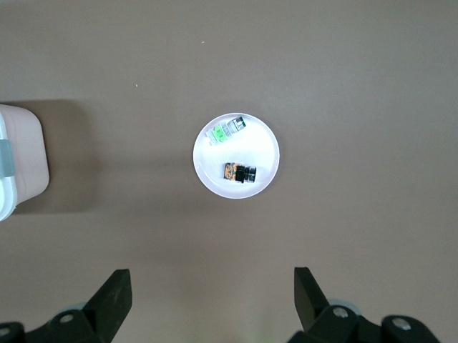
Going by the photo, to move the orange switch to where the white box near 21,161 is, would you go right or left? Left.
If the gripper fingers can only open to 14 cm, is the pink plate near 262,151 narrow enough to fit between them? No.
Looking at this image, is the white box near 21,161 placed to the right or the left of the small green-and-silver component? Left.
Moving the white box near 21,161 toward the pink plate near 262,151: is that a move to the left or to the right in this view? Right.
